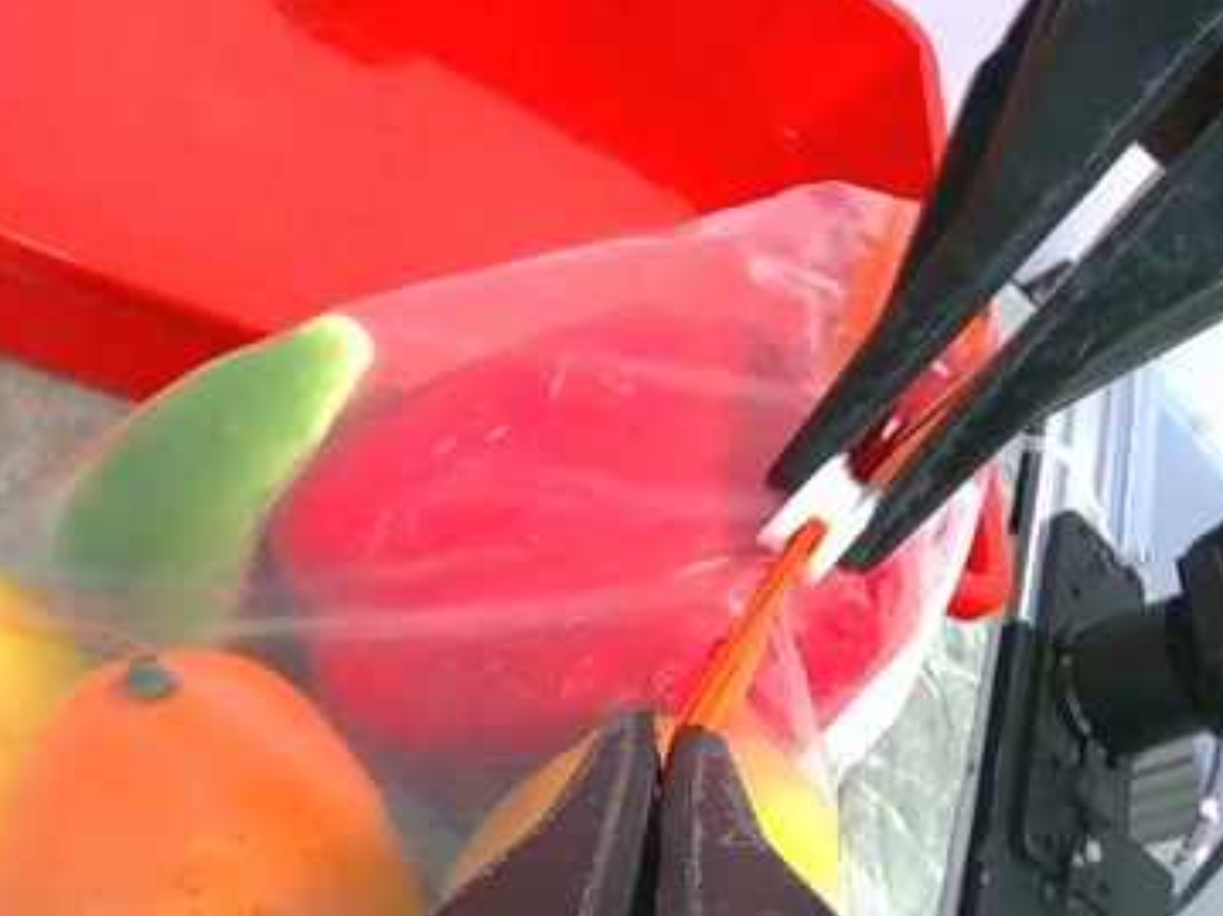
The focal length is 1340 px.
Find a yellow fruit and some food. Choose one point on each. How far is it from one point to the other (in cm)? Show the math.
Yellow fruit: at (792, 808), depth ≈ 16.6 cm
Food: at (189, 825), depth ≈ 15.9 cm
Gap across the image ≈ 7.2 cm
Depth gap = 16.6 - 15.9 = 0.7 cm
Total distance = √(gap across the image² + depth gap²) = √(7.2² + 0.7²) = 7.2 cm
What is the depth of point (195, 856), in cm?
15.6
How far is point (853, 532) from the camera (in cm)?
16.8
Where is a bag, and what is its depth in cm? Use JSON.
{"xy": [287, 658], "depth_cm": 17.9}
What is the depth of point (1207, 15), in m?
0.130
